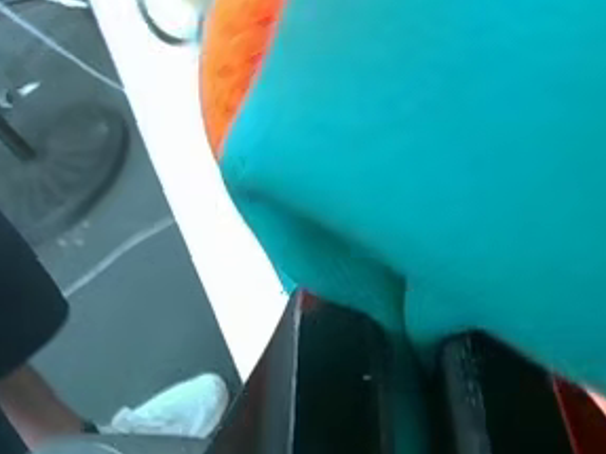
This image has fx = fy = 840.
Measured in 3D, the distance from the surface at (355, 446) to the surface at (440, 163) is 0.022 m.
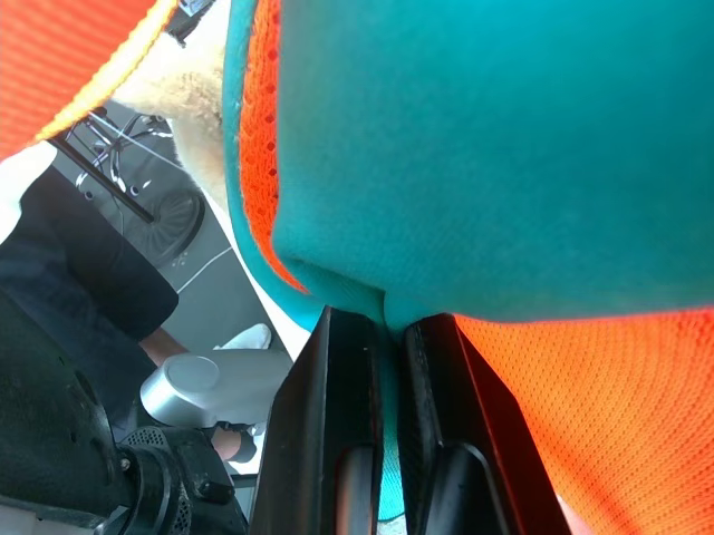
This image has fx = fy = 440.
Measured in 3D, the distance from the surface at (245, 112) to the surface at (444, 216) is 0.040 m.
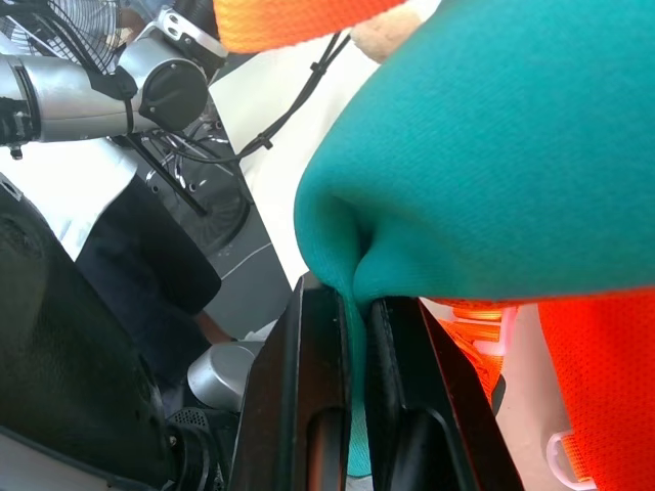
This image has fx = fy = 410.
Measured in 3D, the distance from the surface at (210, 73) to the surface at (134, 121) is 0.078 m.
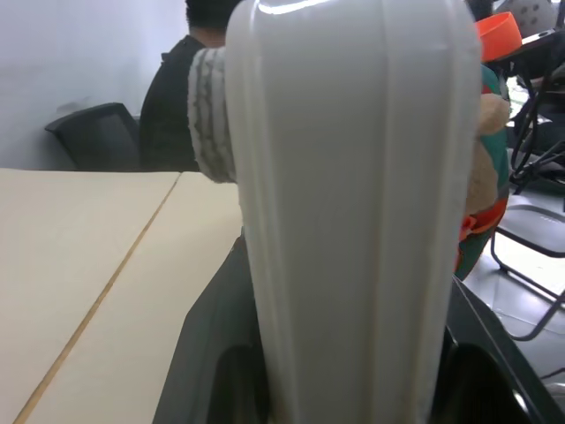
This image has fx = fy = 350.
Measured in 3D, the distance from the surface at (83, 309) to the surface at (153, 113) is 0.563 m.
